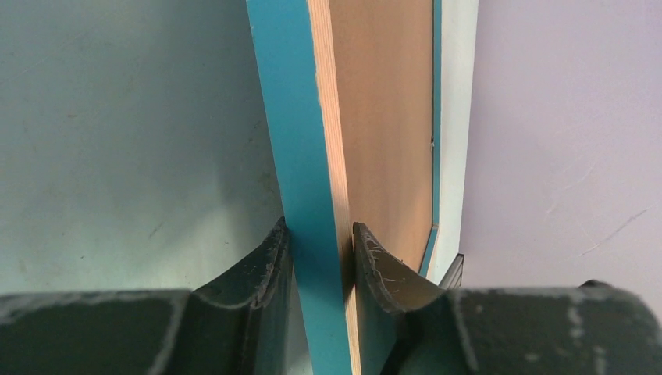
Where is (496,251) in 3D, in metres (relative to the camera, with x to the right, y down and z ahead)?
(0.368, 0.142, 0.752)

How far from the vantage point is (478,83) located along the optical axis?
68.9 centimetres

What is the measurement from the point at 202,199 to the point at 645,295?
0.828 metres

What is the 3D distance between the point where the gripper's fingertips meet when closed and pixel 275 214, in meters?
0.050

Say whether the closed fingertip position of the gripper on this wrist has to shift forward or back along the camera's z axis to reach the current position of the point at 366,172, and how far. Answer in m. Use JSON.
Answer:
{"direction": "forward", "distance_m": 0.045}

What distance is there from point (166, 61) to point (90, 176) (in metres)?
0.050

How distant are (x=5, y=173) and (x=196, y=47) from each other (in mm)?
77

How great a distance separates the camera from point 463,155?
66.9 centimetres

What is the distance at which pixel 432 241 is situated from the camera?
449 millimetres

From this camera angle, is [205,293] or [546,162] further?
[546,162]

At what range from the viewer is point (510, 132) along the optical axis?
2.234 ft

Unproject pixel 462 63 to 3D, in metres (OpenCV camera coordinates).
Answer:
(0.219, -0.211, 0.563)

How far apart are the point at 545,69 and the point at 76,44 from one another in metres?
0.739

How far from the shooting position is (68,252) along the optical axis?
0.104 meters

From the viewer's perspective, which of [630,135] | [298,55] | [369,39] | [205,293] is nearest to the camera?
[205,293]

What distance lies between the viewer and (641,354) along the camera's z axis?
0.098ft

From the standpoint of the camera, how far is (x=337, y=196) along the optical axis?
0.385 feet

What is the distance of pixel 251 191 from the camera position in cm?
17.1

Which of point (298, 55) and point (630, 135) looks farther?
point (630, 135)

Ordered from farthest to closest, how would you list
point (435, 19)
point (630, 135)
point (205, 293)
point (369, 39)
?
point (630, 135)
point (435, 19)
point (369, 39)
point (205, 293)

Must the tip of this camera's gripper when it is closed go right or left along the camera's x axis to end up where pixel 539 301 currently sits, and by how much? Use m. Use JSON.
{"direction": "right", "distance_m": 0.022}

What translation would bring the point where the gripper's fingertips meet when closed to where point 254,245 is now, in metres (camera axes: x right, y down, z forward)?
(-0.040, 0.012, 0.028)

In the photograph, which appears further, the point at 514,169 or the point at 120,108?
the point at 514,169

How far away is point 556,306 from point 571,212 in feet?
2.536

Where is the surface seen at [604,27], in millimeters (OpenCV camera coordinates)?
(473, -280, 578)

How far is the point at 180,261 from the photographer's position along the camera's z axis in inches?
5.50
